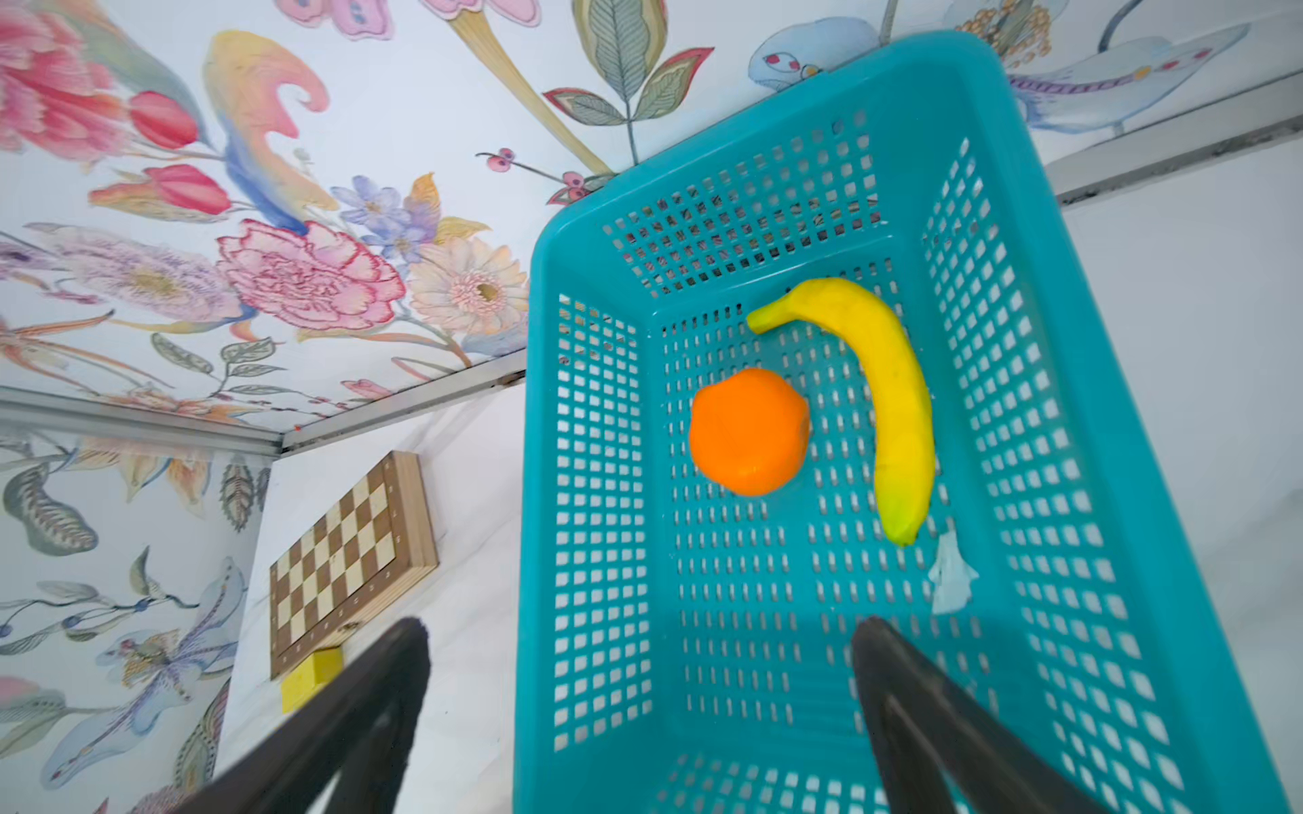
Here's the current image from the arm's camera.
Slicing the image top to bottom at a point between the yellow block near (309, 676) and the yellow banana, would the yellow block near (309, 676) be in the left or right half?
left
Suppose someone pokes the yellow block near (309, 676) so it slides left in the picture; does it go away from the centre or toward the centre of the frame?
away from the centre
